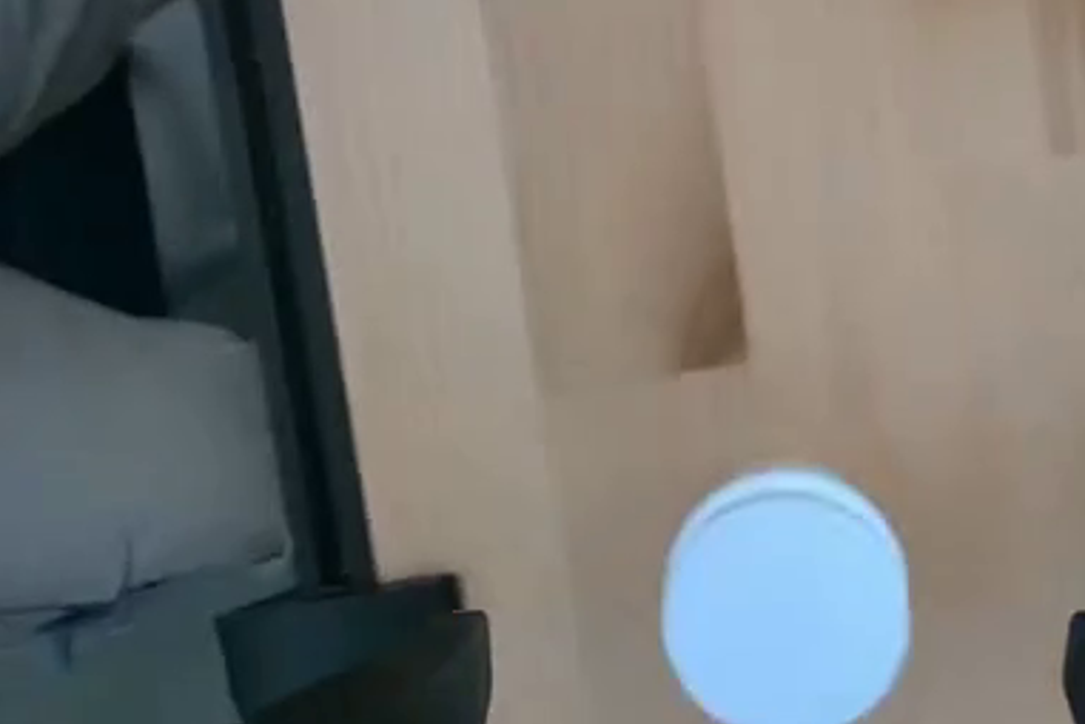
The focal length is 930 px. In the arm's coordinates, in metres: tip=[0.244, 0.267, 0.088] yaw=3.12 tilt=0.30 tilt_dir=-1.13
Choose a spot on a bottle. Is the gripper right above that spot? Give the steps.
Bottle: pixel (787, 605)
Spot straight below the gripper: (781, 609)
Offset right in the image ≈ 0.001 m
Offset up in the image ≈ 0.001 m
Image right, in the arm's axes = (cos(yaw), sin(yaw)) = (cos(3.12), sin(3.12)) = (-1.000, 0.022)
Image up, in the arm's axes = (-sin(yaw), cos(yaw)) = (-0.022, -1.000)
Move = offset right * image right + offset up * image up = 0.001 * (-1.000, 0.022) + 0.001 * (-0.022, -1.000) = (-0.001, -0.001) m
Target = tip + move = (0.244, 0.267) + (-0.001, -0.001) = (0.243, 0.266) m
Length of the move = sqrt((-0.001)^2 + (-0.001)^2) = 0.001 m
Lined up (within 0.02 m)? 0.001 < 0.02, so yes
